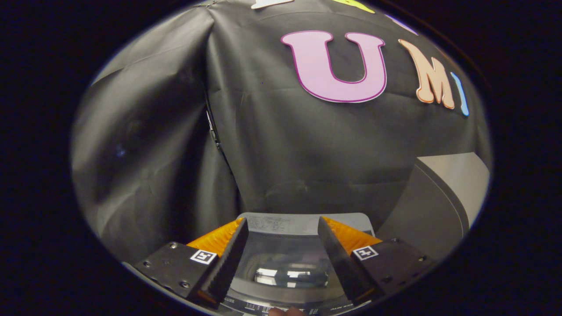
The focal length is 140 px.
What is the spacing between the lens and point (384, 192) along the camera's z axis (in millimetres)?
328

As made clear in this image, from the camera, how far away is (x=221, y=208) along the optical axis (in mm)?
362

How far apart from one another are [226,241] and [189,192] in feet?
0.905

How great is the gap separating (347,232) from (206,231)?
36.5 cm

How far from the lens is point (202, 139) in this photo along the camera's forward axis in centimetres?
30.1

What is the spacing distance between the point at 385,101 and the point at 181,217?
0.553 metres

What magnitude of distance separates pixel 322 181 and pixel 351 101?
0.220m

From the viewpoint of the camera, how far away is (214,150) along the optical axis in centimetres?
32.6

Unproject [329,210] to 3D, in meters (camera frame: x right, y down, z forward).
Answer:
(0.128, 0.151, 0.372)

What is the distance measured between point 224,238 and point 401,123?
0.387 metres

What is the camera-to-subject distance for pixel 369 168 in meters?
0.305

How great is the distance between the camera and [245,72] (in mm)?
225

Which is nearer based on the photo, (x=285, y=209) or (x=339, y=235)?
(x=339, y=235)

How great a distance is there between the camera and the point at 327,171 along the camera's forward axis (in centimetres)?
32.3

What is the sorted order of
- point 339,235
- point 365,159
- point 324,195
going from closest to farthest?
point 339,235, point 365,159, point 324,195

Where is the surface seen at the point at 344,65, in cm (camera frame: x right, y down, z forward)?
(11.7, -22.0, 19.9)

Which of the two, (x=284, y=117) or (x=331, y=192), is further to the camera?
(x=331, y=192)

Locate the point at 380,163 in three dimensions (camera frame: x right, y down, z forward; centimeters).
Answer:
(23.4, 0.0, 29.5)

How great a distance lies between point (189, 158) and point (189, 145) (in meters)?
0.036

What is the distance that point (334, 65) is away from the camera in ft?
0.670

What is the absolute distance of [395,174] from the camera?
300 millimetres

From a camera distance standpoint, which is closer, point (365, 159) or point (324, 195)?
point (365, 159)

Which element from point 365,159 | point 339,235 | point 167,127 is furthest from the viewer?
point 365,159
